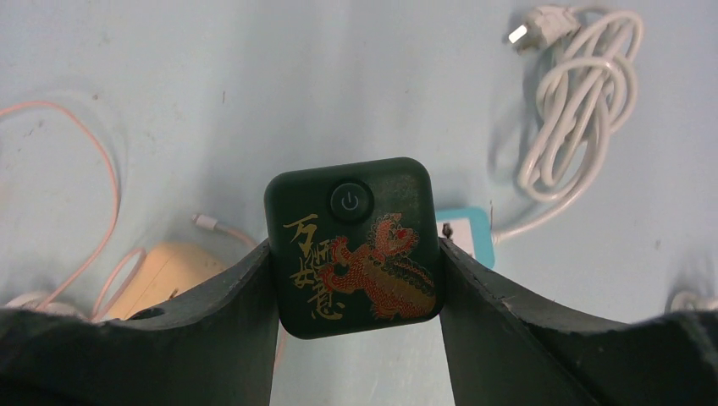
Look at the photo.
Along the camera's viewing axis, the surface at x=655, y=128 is 31 cm out.
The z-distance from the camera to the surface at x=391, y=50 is 31 cm.
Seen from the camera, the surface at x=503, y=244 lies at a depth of 29 cm.
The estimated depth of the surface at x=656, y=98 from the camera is 31 cm.
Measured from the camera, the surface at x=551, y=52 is 31 cm away.
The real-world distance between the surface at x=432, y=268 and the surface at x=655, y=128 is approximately 31 cm.
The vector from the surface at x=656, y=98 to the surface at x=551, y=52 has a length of 10 cm.
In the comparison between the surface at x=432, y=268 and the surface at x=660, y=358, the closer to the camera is the surface at x=660, y=358.
